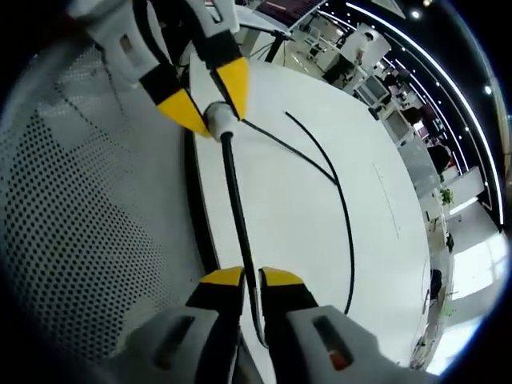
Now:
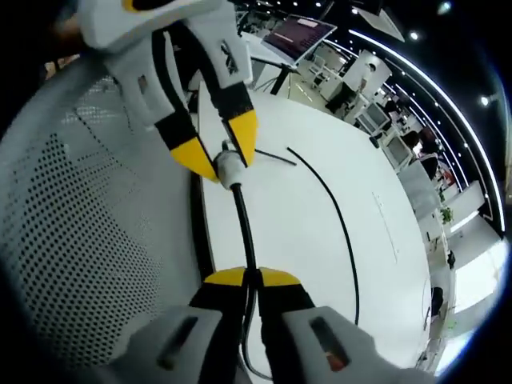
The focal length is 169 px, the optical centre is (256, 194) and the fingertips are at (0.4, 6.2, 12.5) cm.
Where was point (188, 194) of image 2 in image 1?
[183, 179]
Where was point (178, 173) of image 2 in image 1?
[171, 153]
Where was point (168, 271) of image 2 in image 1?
[169, 254]
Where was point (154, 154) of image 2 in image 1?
[147, 134]
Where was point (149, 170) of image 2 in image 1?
[142, 151]
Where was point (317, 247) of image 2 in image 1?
[315, 222]
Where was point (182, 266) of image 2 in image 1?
[181, 247]
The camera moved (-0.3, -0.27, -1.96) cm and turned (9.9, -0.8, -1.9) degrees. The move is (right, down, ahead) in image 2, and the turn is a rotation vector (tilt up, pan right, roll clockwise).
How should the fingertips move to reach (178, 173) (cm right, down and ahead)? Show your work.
Same point in image 1: (171, 153)
Lens distortion: too large to triangulate
Estimated depth: about 26.7 cm
Right of the camera: about -13.4 cm
Down from the camera: about -3.6 cm
Offset = (right, down, depth) - fingertips = (-13.4, -3.6, 26.7) - (0.4, 6.2, 12.5) = (-13.8, -9.8, 14.2) cm
If I closed now, would that point be between the fingertips? no
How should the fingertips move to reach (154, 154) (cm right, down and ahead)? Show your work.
Same point in image 1: (147, 134)
Lens distortion: too large to triangulate
Estimated depth: about 26.1 cm
Right of the camera: about -18.3 cm
Down from the camera: about -7.1 cm
Offset = (right, down, depth) - fingertips = (-18.3, -7.1, 26.1) - (0.4, 6.2, 12.5) = (-18.7, -13.3, 13.6) cm
If I closed now, would that point be between the fingertips? no
